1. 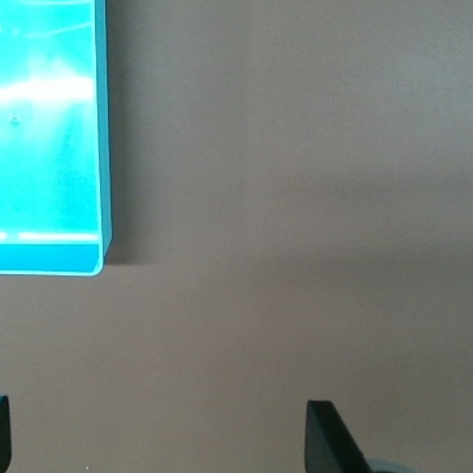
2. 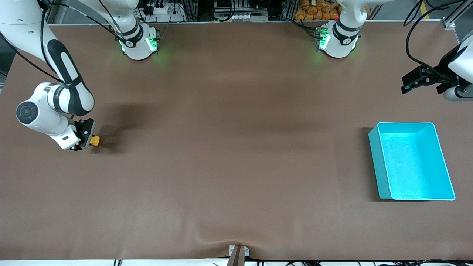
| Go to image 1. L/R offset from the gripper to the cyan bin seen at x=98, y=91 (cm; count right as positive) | -8.5 |
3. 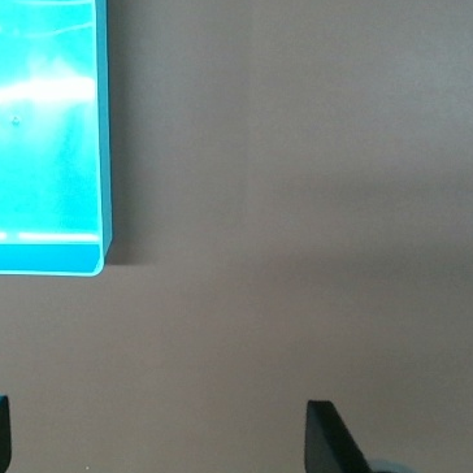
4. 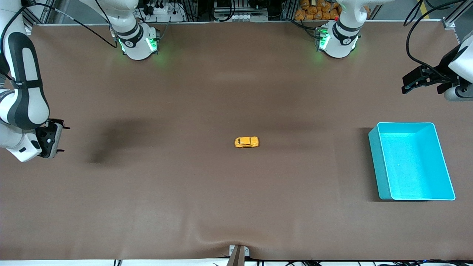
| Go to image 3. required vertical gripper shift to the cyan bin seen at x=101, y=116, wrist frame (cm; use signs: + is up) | 15.9 |
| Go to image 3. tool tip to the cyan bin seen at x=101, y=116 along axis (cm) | 38.8 |
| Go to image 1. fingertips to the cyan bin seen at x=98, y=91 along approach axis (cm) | 37.3 |
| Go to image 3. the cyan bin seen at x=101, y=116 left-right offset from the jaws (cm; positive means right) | -8.4 |
